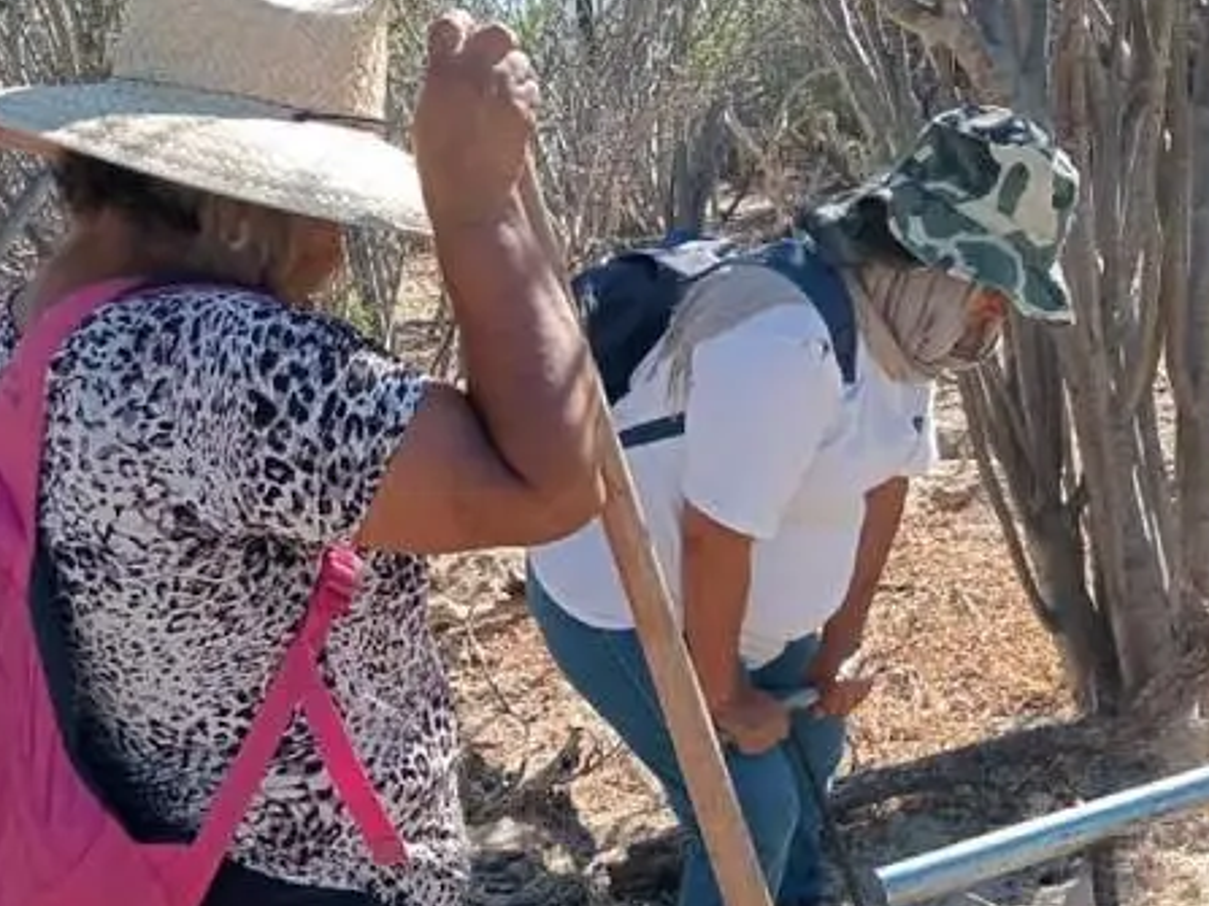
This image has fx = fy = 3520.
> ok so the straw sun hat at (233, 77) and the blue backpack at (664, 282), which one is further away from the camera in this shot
The blue backpack.
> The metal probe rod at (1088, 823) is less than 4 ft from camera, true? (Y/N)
N.
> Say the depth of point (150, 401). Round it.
9 ft.
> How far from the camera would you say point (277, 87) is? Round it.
10 ft.
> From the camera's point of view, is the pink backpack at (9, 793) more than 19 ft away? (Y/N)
N.
